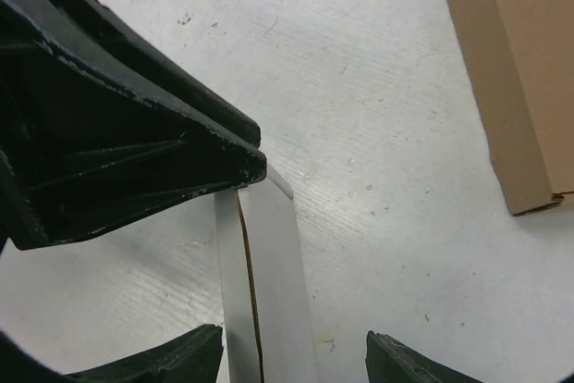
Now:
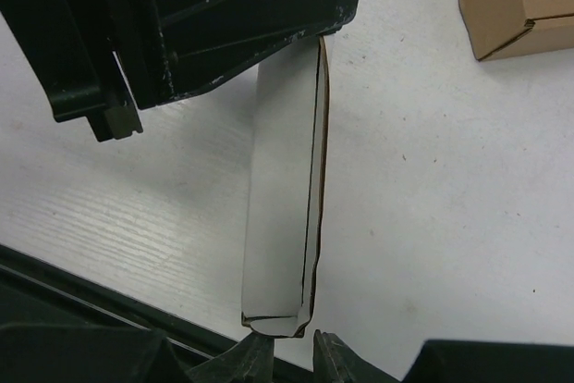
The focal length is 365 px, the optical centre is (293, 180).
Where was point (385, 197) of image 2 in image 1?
hidden
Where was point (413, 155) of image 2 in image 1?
[438, 316]
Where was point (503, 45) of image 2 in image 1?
[535, 210]
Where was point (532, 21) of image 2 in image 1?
[561, 195]
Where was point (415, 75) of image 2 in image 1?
[441, 228]
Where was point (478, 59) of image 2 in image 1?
[513, 214]
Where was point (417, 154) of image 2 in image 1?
[442, 314]
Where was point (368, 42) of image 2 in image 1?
[391, 193]
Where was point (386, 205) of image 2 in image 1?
hidden
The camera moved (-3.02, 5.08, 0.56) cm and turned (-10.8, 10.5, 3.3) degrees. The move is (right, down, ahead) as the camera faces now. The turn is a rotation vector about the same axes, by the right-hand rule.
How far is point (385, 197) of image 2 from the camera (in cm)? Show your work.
Same point in image 1: hidden, so can't triangulate
Estimated depth ≈ 23.5 cm
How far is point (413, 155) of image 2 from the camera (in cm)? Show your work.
Same point in image 1: (438, 316)
Lens distortion: small
Without the rotation = (438, 316) rotated by (10.8, -10.5, -3.3) degrees = (365, 231)
Parallax in y = 231 − 155 = 76 px
Pixels from centre = 231 − 180 = 51 px
Depth = (focal length × move down − pixels from centre × move ahead) / parallax = (365 × 5.08 − 51 × 0.56) / 76 = (1854.2 − 28.56) / 76 = 1825.64 / 76 = 24.0 cm
